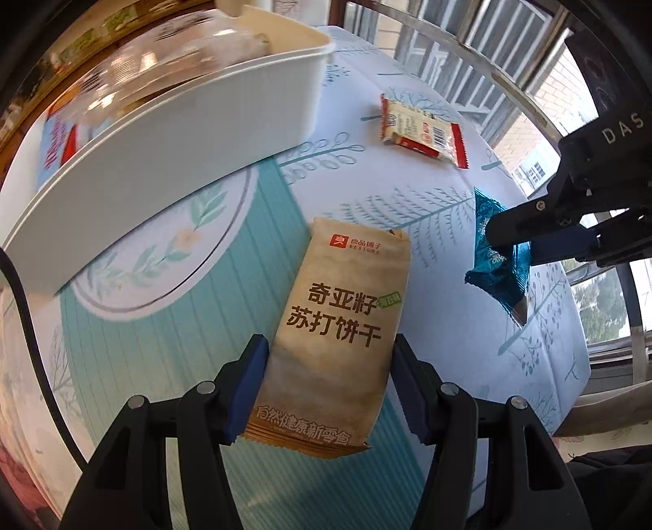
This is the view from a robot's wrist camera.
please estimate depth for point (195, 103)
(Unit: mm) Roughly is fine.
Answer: 100 mm.
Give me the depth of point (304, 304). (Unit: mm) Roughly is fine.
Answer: 108 mm.
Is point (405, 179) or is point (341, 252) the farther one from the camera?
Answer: Point (405, 179).
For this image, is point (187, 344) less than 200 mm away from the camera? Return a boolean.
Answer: True
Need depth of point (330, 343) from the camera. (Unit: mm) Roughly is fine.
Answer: 100 mm.
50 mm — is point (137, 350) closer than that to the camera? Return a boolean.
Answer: False
